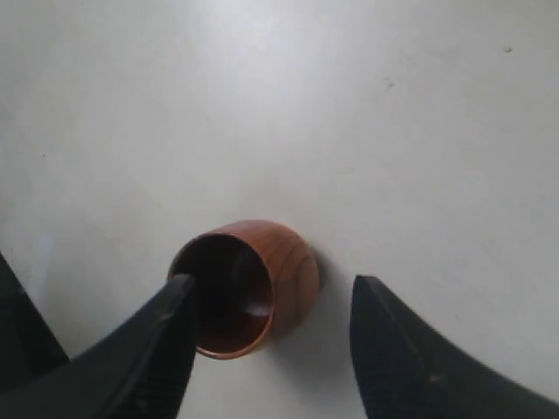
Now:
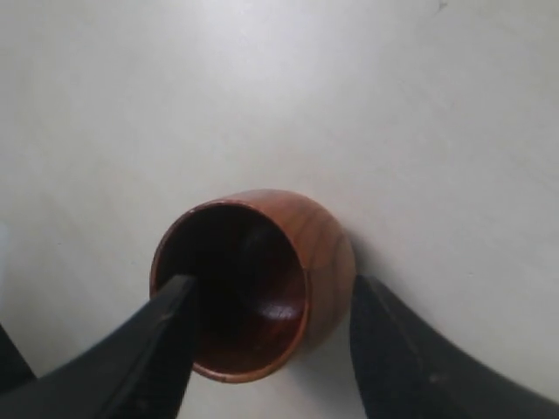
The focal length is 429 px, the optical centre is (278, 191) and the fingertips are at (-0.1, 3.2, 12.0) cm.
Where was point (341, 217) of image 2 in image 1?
[310, 242]
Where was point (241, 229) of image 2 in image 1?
[231, 253]
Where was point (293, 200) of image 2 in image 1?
[271, 230]
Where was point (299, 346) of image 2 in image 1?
[264, 333]
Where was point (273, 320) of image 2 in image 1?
[251, 317]
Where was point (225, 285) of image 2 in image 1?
[218, 291]
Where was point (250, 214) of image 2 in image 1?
[236, 242]
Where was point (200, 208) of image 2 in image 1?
[202, 236]
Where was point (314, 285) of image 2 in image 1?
[279, 293]
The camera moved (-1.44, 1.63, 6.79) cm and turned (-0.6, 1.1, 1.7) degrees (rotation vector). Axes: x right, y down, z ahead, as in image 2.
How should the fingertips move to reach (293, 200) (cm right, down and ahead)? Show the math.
In image 1: (271, 230)
Lens distortion: small
Without the rotation = (271, 230) rotated by (0.6, -1.1, -1.7) degrees = (264, 226)
Parallax in x = 264 - 293 = -29 px
Pixels from centre = 264 - 278 = -14 px
Depth = (focal length * move right - pixels from centre * move ahead) / parallax = (429 * (-1.44) - (-14) * 6.79) / (-29) = (-617.76 - (-95.06)) / (-29) = -522.7 / (-29) = 18.0 cm
Right of the camera = (x - centre x) * depth / focal length = (293 - 278) * 18.0 / 429 = 0.6 cm
Down from the camera = (y - centre y) * depth / focal length = (200 - 191) * 18.0 / 429 = 0.4 cm
From the fingertips = (right, down, depth) - fingertips = (0.6, 0.4, 18.0) - (-0.1, 3.2, 12.0) = (0.7, -2.8, 6.0) cm
Is that point where the fingertips would close? no
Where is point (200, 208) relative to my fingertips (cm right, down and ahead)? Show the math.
In image 1: (202, 236)
Lens distortion: small
Without the rotation = (202, 236) rotated by (0.6, -1.1, -1.7) degrees = (195, 234)
Parallax in y = 234 - 208 = 26 px
Pixels from centre = 234 - 191 = 43 px
Depth = (focal length * move down - pixels from centre * move ahead) / parallax = (429 * 1.63 - 43 * 6.79) / 26 = (699.27 - 291.97) / 26 = 407.3 / 26 = 15.7 cm
Right of the camera = (x - centre x) * depth / focal length = (200 - 278) * 15.7 / 429 = -2.9 cm
Down from the camera = (y - centre y) * depth / focal length = (208 - 191) * 15.7 / 429 = 0.6 cm
From the fingertips = (right, down, depth) - fingertips = (-2.9, 0.6, 15.7) - (-0.1, 3.2, 12.0) = (-2.8, -2.6, 3.7) cm
Is that point where the fingertips would close? no
